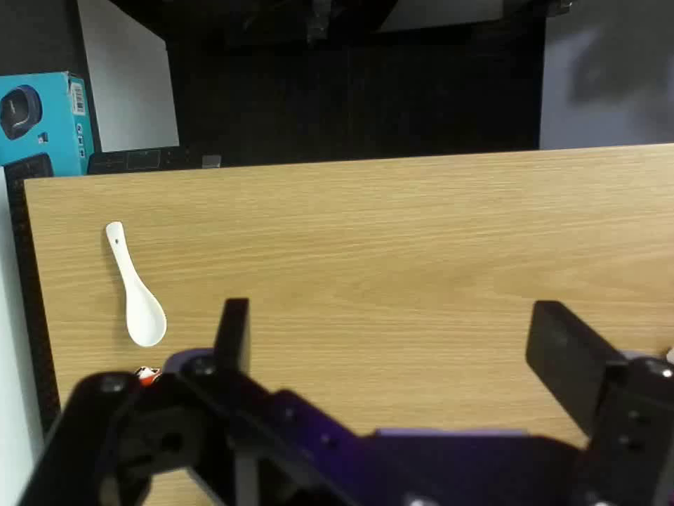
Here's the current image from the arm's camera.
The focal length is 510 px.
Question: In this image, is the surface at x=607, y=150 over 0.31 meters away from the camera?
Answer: Yes.

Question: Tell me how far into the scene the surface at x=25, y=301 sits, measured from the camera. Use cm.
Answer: 56.9 centimeters.

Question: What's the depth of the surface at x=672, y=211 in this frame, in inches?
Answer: 22.9 inches.

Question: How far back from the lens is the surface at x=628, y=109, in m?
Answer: 0.956 meters.

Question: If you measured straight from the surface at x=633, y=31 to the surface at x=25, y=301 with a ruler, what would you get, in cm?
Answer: 102.3 centimeters.

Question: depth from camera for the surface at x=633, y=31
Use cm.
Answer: 91.9 centimeters.

